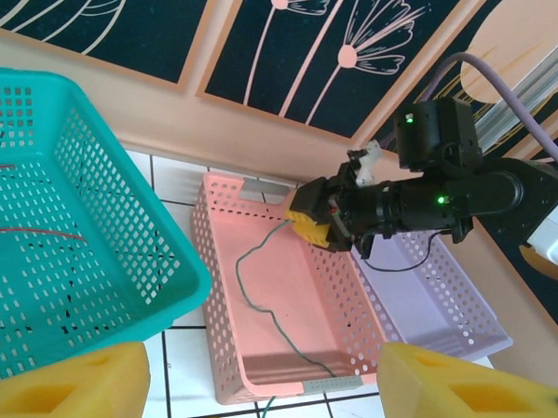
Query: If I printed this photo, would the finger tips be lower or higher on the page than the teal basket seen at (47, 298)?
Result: lower
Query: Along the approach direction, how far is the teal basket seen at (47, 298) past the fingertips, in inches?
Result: 9.3
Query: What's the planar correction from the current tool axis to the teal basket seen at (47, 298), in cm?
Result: left 22.1 and down 16.5
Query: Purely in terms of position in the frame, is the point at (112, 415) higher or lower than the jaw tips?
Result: lower
